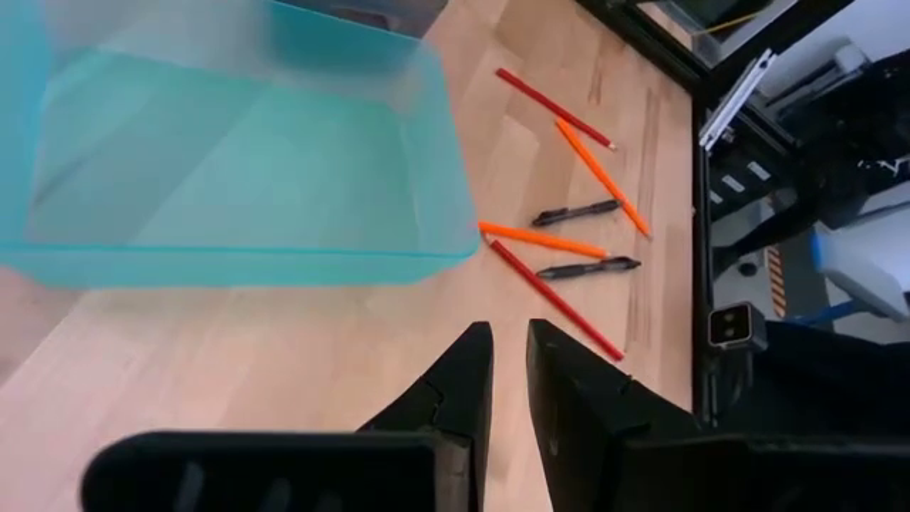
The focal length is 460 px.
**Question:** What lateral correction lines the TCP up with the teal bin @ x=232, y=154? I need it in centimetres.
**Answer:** left: 17.1 centimetres

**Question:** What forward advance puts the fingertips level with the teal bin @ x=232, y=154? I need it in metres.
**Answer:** 0.231 metres

